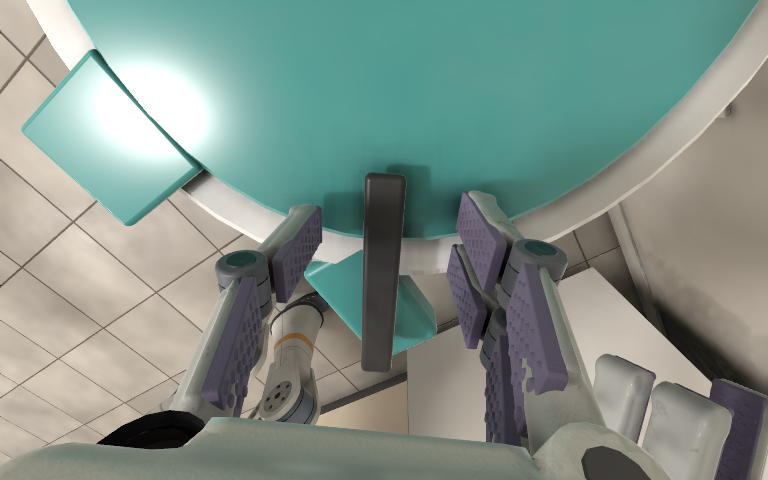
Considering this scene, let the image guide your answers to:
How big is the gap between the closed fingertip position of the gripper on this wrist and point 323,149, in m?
0.053

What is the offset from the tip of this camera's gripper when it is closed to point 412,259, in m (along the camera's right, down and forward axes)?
(0.016, 0.008, 0.050)

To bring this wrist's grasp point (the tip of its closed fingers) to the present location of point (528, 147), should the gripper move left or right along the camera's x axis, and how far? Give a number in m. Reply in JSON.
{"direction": "right", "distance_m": 0.062}

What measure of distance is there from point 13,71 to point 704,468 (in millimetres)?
1262

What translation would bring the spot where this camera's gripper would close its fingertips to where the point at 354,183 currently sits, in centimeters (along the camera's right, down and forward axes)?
(-1.5, -3.0, 1.7)

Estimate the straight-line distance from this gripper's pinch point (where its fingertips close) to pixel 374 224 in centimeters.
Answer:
1.4

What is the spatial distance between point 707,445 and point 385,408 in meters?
0.984

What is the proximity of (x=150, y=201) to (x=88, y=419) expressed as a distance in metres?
1.877

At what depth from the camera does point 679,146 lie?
0.480ft

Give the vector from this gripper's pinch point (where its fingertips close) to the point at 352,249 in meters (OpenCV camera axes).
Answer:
(-0.019, 0.003, 0.049)

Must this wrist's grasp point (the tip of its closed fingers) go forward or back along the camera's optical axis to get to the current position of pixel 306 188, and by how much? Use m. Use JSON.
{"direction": "forward", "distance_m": 0.019}

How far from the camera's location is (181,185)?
15.4cm

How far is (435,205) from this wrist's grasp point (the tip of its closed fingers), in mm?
37

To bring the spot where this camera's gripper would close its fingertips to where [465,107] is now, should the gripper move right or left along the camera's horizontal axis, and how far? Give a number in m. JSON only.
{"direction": "right", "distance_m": 0.033}

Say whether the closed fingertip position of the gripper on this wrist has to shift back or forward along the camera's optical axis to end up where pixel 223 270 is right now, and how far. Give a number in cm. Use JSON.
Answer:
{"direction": "back", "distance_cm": 4.0}

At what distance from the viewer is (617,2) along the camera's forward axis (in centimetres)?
11.2

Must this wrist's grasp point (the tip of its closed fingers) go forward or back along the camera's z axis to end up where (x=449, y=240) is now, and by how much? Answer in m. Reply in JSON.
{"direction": "forward", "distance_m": 0.044}

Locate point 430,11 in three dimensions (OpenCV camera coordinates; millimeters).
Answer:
(17, -85, 116)

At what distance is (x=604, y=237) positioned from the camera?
86.2 centimetres

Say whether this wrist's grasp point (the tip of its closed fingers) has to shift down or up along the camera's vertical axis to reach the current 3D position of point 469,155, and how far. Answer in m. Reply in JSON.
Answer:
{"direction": "up", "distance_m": 0.041}
